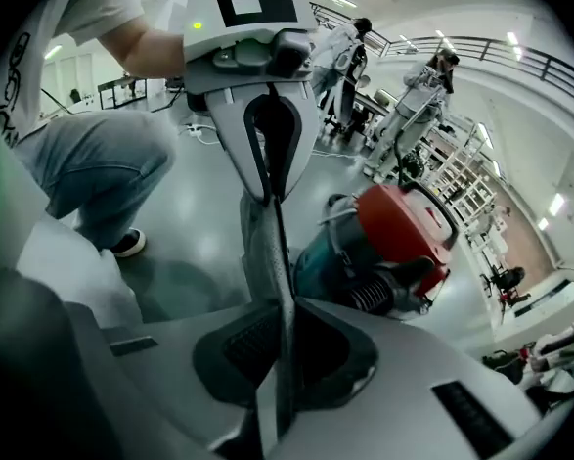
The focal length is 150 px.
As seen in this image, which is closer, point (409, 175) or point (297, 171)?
point (297, 171)

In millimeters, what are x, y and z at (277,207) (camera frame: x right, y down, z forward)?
(-9, -19, 127)

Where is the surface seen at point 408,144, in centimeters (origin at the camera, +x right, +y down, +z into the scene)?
(111.2, -78.3, 100.0)

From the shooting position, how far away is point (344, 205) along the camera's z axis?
26.0 cm

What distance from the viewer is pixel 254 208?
135 mm

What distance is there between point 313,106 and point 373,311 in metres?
0.205

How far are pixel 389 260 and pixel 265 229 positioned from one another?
16.5cm

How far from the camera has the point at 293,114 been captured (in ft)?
0.348

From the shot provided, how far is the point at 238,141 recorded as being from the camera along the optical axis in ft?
0.314

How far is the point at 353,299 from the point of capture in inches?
4.91

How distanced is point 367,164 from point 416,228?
1.516 m

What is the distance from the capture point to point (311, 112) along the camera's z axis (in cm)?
11.0

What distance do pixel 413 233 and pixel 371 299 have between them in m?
0.100

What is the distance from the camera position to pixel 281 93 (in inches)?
3.75

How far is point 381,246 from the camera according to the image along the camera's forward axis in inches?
7.01

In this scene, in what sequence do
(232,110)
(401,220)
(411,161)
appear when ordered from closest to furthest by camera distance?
1. (232,110)
2. (401,220)
3. (411,161)
